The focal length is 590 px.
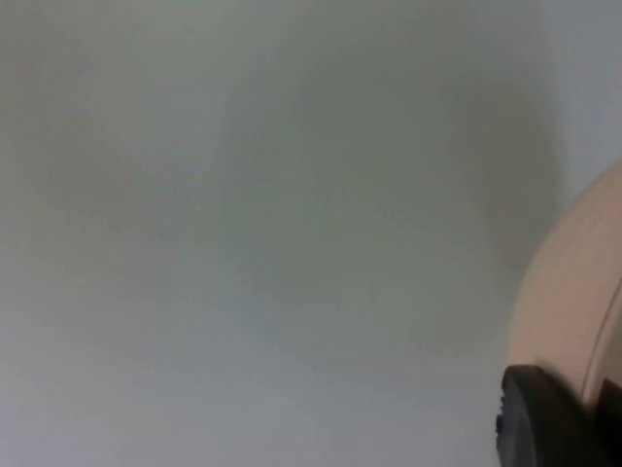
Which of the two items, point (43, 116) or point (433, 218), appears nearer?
point (43, 116)

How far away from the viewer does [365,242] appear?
249 mm

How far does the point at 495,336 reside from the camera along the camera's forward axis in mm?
268

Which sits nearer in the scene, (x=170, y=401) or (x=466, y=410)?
(x=170, y=401)

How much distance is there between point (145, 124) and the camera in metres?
0.224

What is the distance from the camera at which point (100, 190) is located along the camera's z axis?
0.731ft

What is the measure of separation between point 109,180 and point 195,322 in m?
0.063

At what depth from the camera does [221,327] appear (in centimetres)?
23.9

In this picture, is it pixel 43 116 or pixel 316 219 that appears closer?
pixel 43 116

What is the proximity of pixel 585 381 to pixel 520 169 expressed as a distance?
17.2 centimetres

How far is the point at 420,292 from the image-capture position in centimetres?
25.7

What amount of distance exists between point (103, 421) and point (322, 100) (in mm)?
152

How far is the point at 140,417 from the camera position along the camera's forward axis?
9.25 inches

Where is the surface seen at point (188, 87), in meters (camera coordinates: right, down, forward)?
(-0.048, -0.059, 0.226)

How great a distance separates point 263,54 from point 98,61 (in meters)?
0.061

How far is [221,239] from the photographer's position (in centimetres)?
23.5

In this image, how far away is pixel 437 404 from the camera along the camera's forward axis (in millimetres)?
265

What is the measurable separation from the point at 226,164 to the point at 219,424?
4.12 inches

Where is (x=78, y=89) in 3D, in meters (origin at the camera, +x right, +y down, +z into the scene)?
(-0.086, -0.056, 0.218)

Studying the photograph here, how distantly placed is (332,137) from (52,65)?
0.106m

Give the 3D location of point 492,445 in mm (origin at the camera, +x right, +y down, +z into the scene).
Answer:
(80, 91, 273)
